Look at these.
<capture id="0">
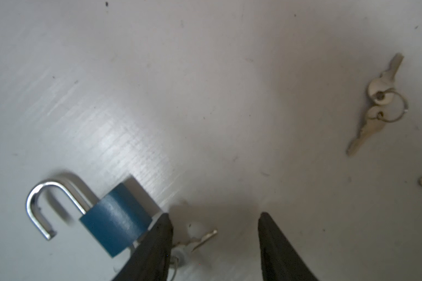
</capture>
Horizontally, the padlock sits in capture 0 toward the left.
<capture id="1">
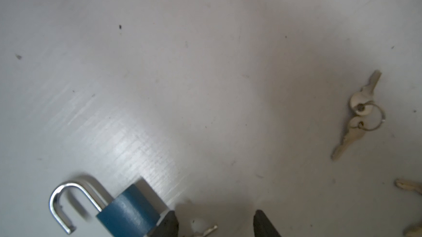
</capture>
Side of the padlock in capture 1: left.
